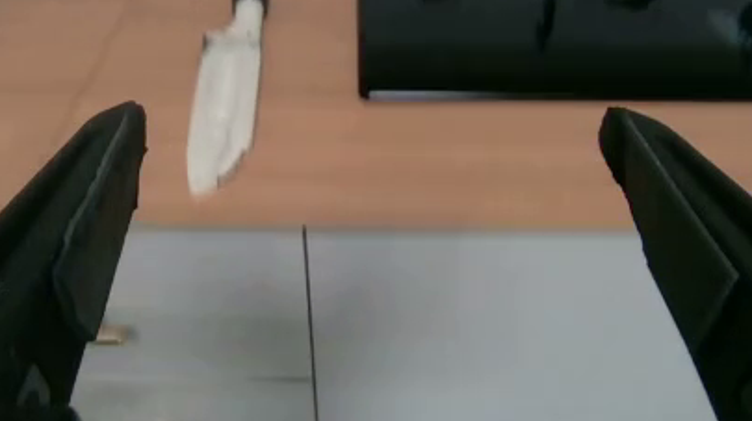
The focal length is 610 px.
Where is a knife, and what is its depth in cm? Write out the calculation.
Location: (231, 58)
Edge pixels: (199, 73), (258, 80)
Apparent size = √((258 − 199)² + (80 − 73)²) = 59 px
Actual size ≈ 3.7 cm
Depth = focal length × actual size ÷ apparent size = 610 × 3.7 ÷ 59 = 38.3 cm
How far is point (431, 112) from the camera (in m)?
0.387
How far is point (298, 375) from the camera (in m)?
0.539
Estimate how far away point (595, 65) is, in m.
0.420
